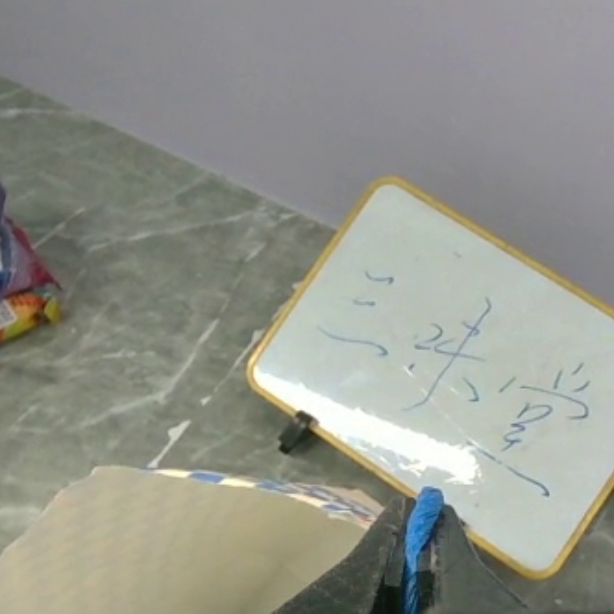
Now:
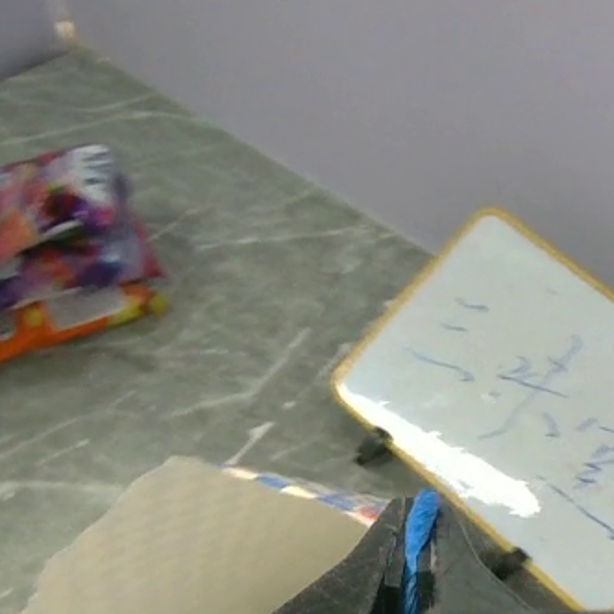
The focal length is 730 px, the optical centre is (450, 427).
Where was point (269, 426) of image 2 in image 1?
[186, 424]
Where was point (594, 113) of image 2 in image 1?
[480, 70]
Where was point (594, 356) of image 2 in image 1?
[507, 315]
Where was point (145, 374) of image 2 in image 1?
[47, 386]
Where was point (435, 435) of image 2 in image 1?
[359, 413]
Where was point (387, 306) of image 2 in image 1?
[295, 288]
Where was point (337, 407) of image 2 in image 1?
[256, 397]
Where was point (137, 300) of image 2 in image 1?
[30, 310]
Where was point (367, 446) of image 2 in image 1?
[289, 433]
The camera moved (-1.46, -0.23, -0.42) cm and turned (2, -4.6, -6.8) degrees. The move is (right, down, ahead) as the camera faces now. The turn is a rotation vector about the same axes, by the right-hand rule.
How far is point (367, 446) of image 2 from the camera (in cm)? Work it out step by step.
Match in image 1: (289, 433)
Lens distortion: small
With the camera's turn undone = (289, 433) rotated by (-2, 4.6, 6.8) degrees = (348, 443)
Parallax in x = 348 - 367 = -19 px
Pixels from centre = 348 - 450 = -102 px
Depth = (focal length * move right - pixels from centre * move ahead) / parallax = (730 * (-1.46) - (-102) * (-0.42)) / (-19) = (-1065.8 - 42.84) / (-19) = -1108.64 / (-19) = 58.3 cm
